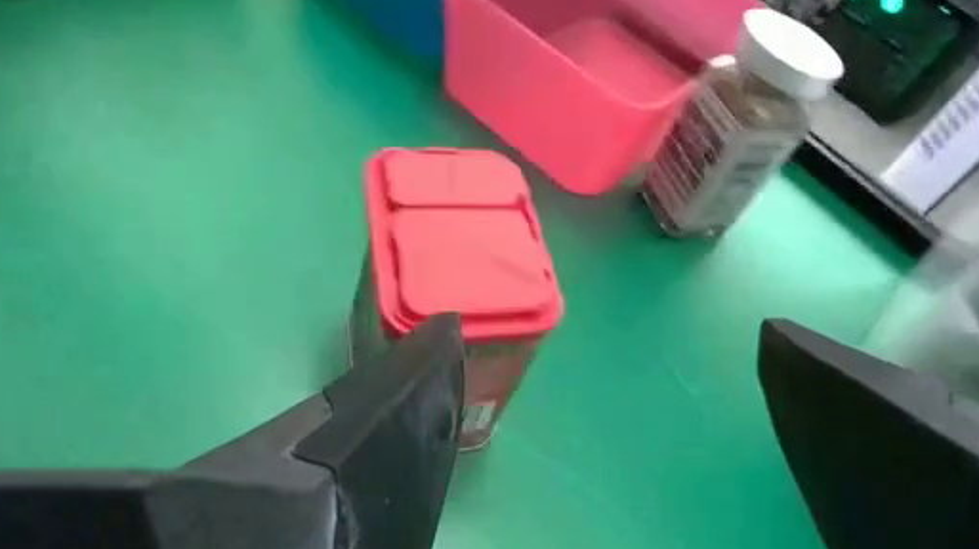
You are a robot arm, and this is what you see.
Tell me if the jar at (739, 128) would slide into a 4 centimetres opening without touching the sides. no
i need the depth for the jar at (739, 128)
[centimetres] approximately 27.0 centimetres
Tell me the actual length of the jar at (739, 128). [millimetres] approximately 113 millimetres
